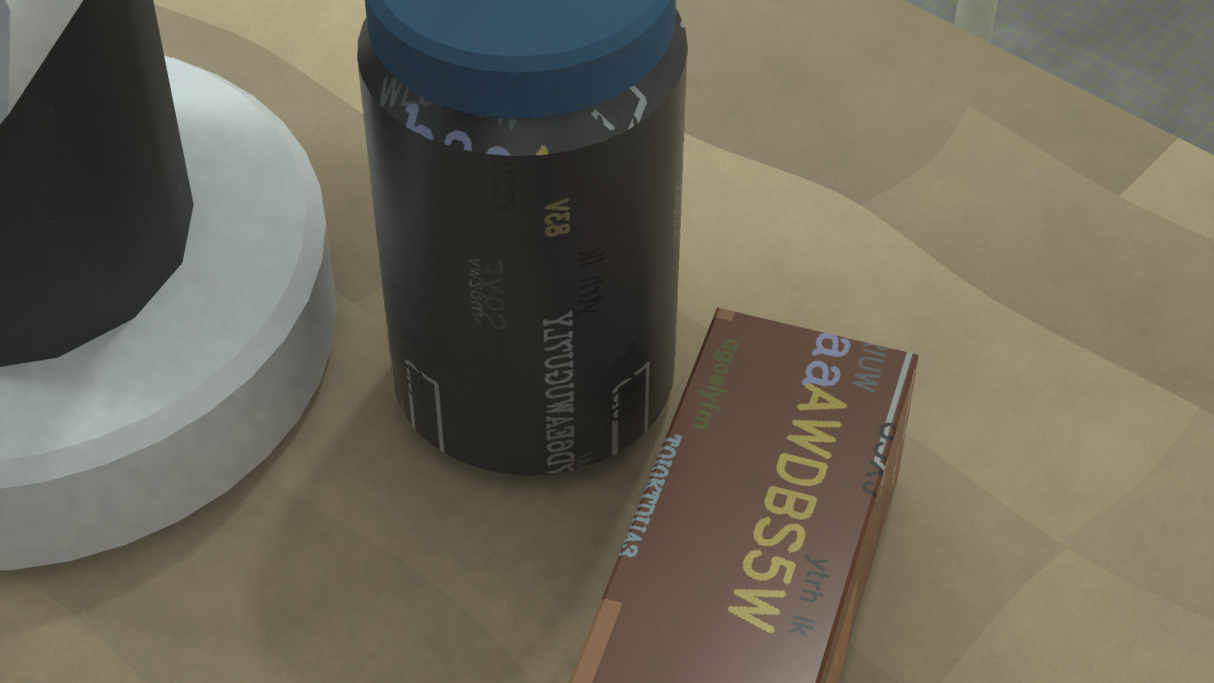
is the surface at (269, 428) further away than 28 cm from cam
Options: Yes | No
Yes
depth check: the surface at (244, 437) beyond the surface at (776, 643)?
Options: Yes | No
Yes
Give me the depth of the surface at (342, 455).
Options: 74.3 cm | 47.1 cm | 117.4 cm | 29.8 cm
47.1 cm
Find the real distance, not the image one, between the surface at (244, 437) and the surface at (776, 643).
Options: 13.3 cm | 8.5 cm
13.3 cm
Tell me if the surface at (777, 328) is nearer to the camera than 100 cm.
Options: No | Yes
Yes
What's the distance to the surface at (1122, 297) from the camera position?
Options: 50.4 cm | 24.9 cm
50.4 cm
I want to know how far the surface at (1105, 293) is from the camera.
Options: 31.3 cm | 50.5 cm
50.5 cm
